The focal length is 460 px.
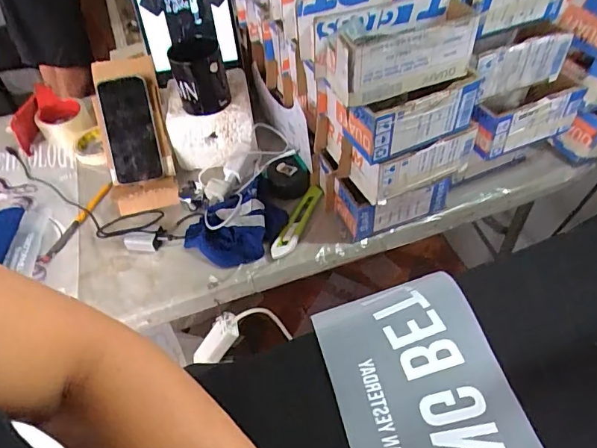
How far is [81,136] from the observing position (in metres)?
0.92

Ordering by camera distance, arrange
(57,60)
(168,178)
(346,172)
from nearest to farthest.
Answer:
(346,172) → (168,178) → (57,60)

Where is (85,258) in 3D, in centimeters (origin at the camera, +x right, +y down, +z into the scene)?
(-35.2, 5.7, 75.8)

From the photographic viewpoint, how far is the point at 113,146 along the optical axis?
0.80 metres

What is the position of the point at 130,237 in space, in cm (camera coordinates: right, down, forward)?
(-26.4, 2.2, 72.2)

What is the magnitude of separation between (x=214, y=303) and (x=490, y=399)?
0.40 m

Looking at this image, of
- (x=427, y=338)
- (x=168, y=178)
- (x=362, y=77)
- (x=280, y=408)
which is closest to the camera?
(x=280, y=408)

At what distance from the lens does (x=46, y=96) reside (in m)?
0.96

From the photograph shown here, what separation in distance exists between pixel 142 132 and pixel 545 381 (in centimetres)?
65.6

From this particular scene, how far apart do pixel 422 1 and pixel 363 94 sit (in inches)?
5.02

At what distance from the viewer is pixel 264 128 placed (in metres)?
0.82

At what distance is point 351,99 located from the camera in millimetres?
511

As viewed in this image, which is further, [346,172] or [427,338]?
[346,172]

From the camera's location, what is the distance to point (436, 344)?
0.44 meters

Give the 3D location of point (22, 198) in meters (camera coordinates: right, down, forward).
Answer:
(-0.505, -0.047, 0.839)

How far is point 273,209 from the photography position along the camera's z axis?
2.326 feet

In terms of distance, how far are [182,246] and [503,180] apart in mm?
539

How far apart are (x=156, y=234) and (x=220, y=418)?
450 millimetres

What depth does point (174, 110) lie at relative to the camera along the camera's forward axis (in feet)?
2.60

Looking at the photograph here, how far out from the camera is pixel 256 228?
2.271 feet

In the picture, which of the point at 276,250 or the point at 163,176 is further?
the point at 163,176

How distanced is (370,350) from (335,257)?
0.27m

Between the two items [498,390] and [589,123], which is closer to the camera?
[498,390]
